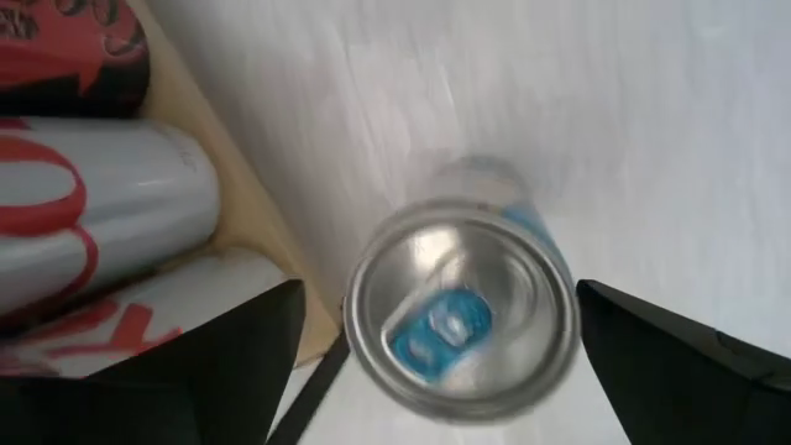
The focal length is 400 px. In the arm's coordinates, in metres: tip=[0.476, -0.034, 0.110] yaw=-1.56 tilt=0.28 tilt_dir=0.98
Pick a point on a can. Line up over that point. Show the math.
Can: at (462, 313)
Spot straight below the gripper: (436, 296)
Gap right in the picture ~ 0.008 m
Gap up in the picture ~ 0.000 m
Picture right, in the arm's axes = (cos(yaw), sin(yaw)) = (cos(-1.56), sin(-1.56)) = (0.011, -1.000)
Picture up, in the arm's axes = (-sin(yaw), cos(yaw)) = (1.000, 0.011)
Move = gap right * picture right + gap up * picture up = 0.008 * (0.011, -1.000) + 0.000 * (1.000, 0.011) = (0.000, -0.008) m
Goal = tip + move = (0.476, -0.034) + (0.000, -0.008) = (0.476, -0.042) m
Distance to move = sqrt(0.000**2 + (-0.008)**2) = 0.008 m
Lined up already (within 0.02 m)? 0.008 < 0.02, so yes
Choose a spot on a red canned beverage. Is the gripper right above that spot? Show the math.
Red canned beverage: at (72, 41)
Spot straight below the gripper: (436, 296)
Gap right in the picture ~ -0.134 m
Gap up in the picture ~ 0.079 m
Picture right, in the arm's axes = (cos(yaw), sin(yaw)) = (cos(-1.56), sin(-1.56)) = (0.011, -1.000)
Picture up, in the arm's axes = (-sin(yaw), cos(yaw)) = (1.000, 0.011)
Move = gap right * picture right + gap up * picture up = -0.134 * (0.011, -1.000) + 0.079 * (1.000, 0.011) = (0.078, 0.135) m
Goal = tip + move = (0.476, -0.034) + (0.078, 0.135) = (0.554, 0.101) m
Distance to move = sqrt(0.078**2 + 0.135**2) = 0.156 m
Lined up (within 0.02 m)? 0.156 >= 0.02, so no
